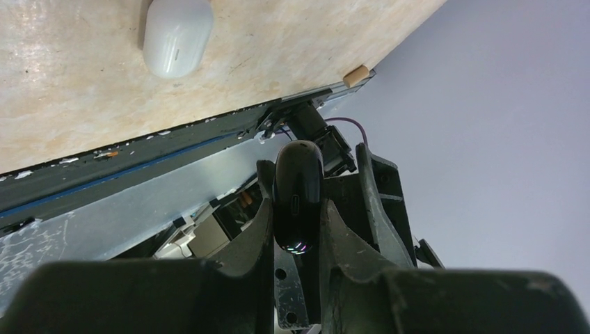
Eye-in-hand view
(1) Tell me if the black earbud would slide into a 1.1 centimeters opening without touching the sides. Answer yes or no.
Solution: No.
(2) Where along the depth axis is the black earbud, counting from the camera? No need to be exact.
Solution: Estimated at 13 centimeters.
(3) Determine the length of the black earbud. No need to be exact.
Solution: Somewhere around 5 centimeters.
